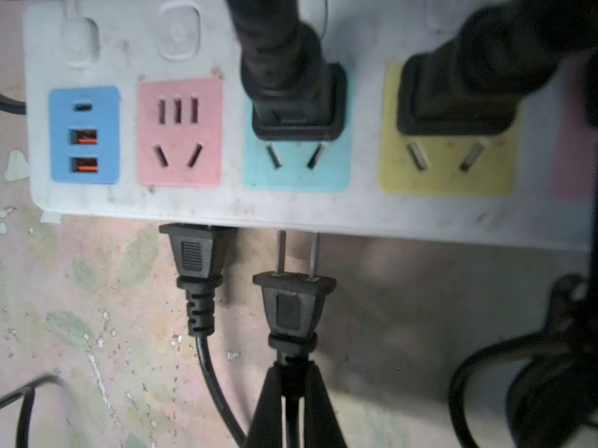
The camera is separated from the white power strip at column 362, row 210 by 8cm.
The z-distance from the camera to the pink socket at column 179, row 131 is 8cm.
The camera's distance to point column 413, row 211 comes out to 7cm.
The white power strip at column 362, row 210 and the pink socket at column 179, row 131 sit about 6cm from each other.
The 3D distance between point column 185, row 23 and point column 413, row 211 comes to 9cm.
Looking at point column 310, row 219 and point column 357, row 238, the one further back is point column 357, row 238.
Depth-wise, of point column 185, row 23 and point column 4, row 159, the nearer is point column 185, row 23.
The distance between the lens and point column 114, row 210 is 9cm.
